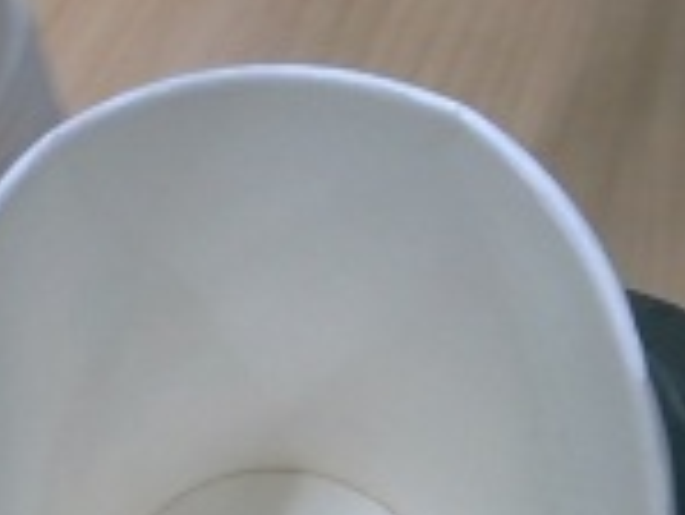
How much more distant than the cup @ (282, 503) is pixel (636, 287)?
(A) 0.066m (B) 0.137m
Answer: (B)
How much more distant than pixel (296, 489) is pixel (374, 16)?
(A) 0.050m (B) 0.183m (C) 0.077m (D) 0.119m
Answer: (B)
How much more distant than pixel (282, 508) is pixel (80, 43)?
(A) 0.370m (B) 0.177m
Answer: (B)
